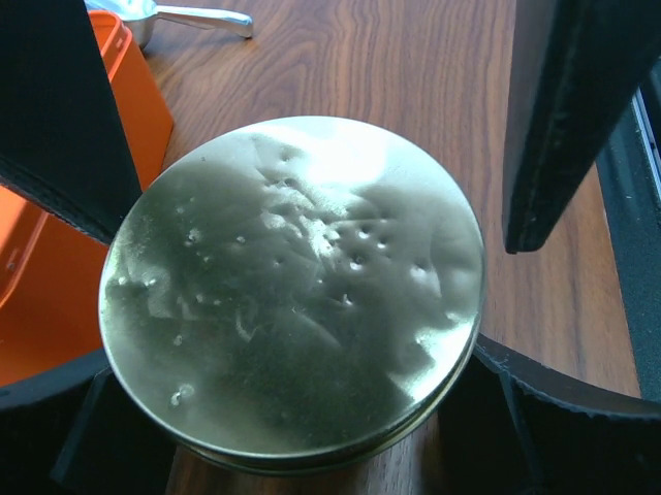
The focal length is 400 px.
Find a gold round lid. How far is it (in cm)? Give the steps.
Position in the image: (292, 281)
Endpoints: (100, 313), (483, 270)
Apparent size = √((483 − 100)² + (313 − 270)²) = 385 px
Physical size ≈ 7.8 cm
Distance from the camera = focal length × physical size / apparent size = 400 × 7.8 / 385 = 8.1 cm
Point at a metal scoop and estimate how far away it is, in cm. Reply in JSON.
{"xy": [205, 20], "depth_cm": 28.6}
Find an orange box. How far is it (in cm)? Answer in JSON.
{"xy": [52, 265], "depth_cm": 13.1}
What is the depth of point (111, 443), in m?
0.086
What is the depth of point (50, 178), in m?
0.079
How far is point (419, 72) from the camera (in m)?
0.251
